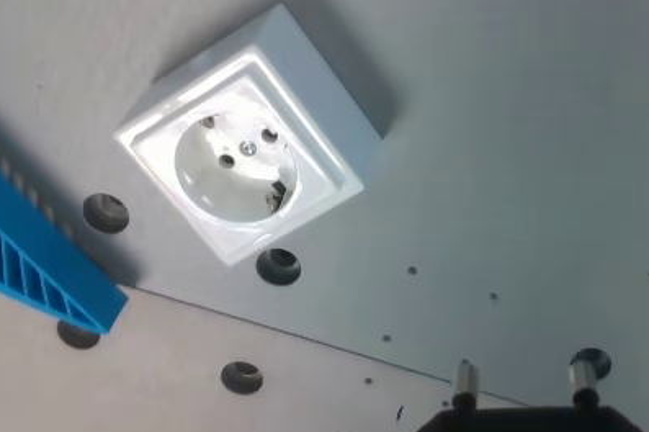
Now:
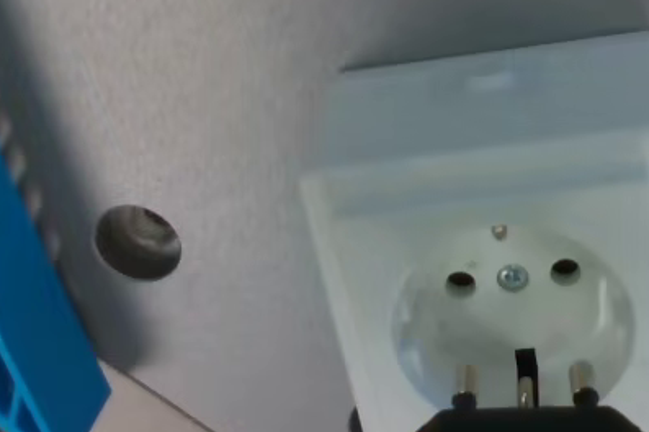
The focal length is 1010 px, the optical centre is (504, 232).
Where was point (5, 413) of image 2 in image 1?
[64, 312]
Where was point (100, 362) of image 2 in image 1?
[118, 285]
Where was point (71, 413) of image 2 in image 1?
[102, 307]
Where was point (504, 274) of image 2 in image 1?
[244, 146]
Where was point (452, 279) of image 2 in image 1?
[222, 159]
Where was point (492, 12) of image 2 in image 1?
[204, 24]
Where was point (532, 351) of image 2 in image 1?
[279, 182]
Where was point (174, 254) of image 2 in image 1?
[125, 212]
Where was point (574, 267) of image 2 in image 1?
[277, 132]
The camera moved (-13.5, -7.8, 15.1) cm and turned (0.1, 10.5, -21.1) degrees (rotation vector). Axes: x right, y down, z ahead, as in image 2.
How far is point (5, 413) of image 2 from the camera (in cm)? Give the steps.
Match in image 1: (64, 312)
Lens distortion: too large to triangulate
Depth by eye ≈ 19.7 cm
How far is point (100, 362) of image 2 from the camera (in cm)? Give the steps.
Match in image 1: (118, 285)
Lens distortion: small
Corrected for the turn = (118, 285) rotated by (-0.1, -10.5, 21.1) degrees = (-101, 100)
Parallax in y = 100 − 362 = -262 px
Pixels from centre = 100 − 232 = -132 px
Depth = (focal length × move down − pixels from centre × move ahead) ÷ parallax = (1010 × (-7.8) − (-132) × 15.1) ÷ (-262) = (-7878 − (-1993.2)) ÷ (-262) = -5884.8 ÷ (-262) = 22.5 cm
